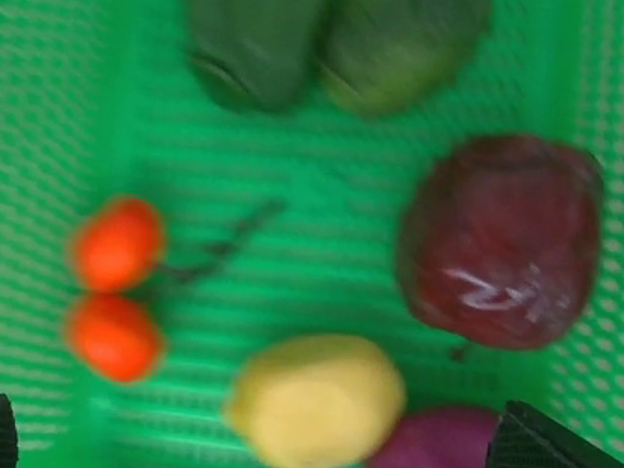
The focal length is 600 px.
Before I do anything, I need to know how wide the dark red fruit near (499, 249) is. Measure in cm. Around 6.6 cm.
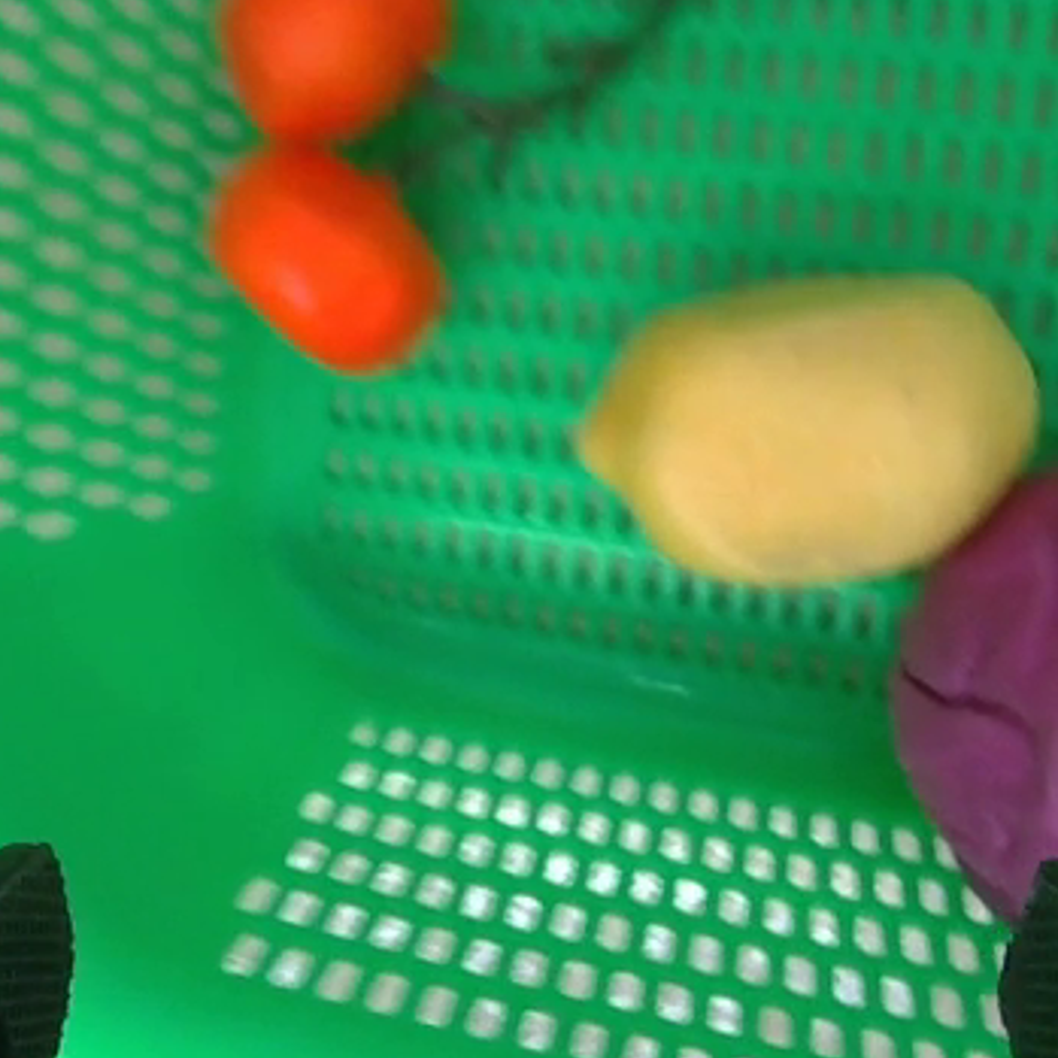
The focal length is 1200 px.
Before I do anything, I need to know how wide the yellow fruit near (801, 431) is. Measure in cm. Around 4.7 cm.
